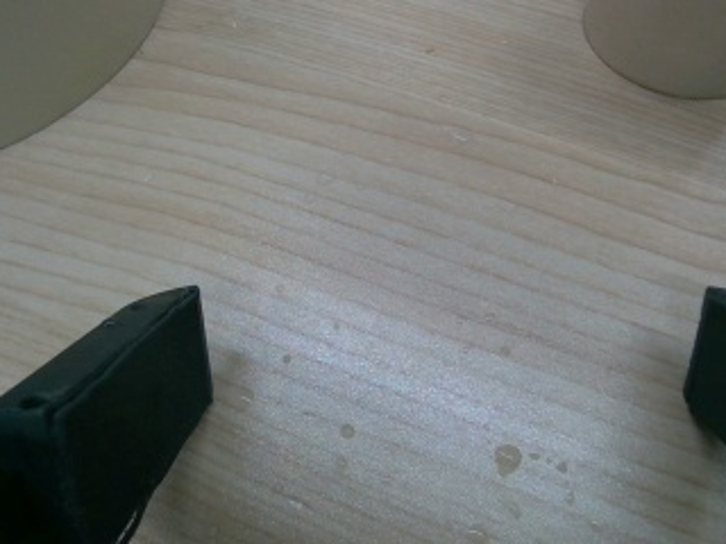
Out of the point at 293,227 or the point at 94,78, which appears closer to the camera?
the point at 293,227

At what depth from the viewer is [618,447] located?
0.089 meters

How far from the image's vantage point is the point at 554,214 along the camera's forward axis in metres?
0.112

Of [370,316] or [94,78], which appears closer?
[370,316]

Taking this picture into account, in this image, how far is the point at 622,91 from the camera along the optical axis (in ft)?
0.417

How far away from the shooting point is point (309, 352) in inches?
4.03

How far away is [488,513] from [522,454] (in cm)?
1.2

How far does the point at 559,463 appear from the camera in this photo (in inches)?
3.50

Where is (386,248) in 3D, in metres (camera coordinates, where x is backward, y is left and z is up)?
(-0.111, -0.006, 0.005)

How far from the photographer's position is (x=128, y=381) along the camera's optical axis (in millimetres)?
65

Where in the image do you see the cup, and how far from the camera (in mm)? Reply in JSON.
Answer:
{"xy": [702, 39], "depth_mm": 110}

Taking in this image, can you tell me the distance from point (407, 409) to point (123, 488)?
5.0 centimetres

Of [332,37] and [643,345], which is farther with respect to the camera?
[332,37]

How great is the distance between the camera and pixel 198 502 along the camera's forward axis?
0.092 meters

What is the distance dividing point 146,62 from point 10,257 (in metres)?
0.064

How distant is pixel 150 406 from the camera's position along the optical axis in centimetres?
7.0

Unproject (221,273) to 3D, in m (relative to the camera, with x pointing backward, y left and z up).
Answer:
(-0.112, 0.031, 0.000)
